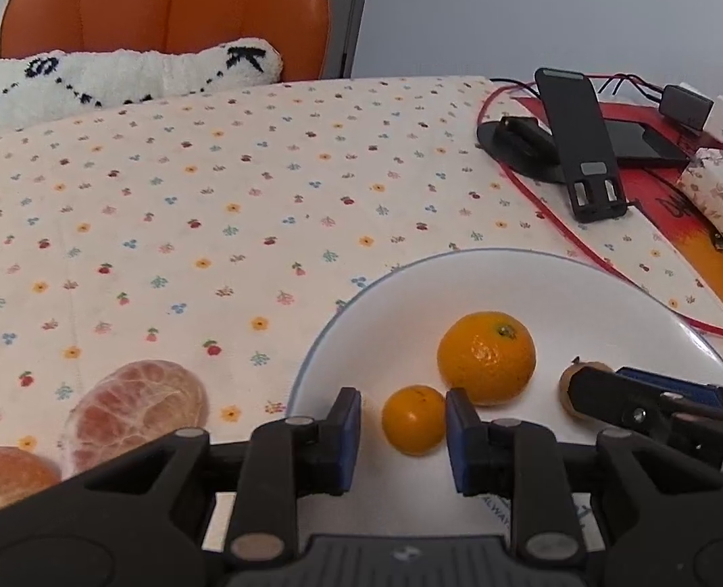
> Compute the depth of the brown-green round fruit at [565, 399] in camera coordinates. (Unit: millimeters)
196 millimetres
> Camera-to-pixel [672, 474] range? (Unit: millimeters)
75 millimetres
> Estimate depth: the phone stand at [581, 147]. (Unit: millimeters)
326 millimetres
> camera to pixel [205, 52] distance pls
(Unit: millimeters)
549 millimetres
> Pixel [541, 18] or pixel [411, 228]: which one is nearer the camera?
pixel [411, 228]
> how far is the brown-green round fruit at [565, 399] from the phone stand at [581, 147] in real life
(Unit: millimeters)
211 millimetres
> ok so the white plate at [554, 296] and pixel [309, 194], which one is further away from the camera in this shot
pixel [309, 194]
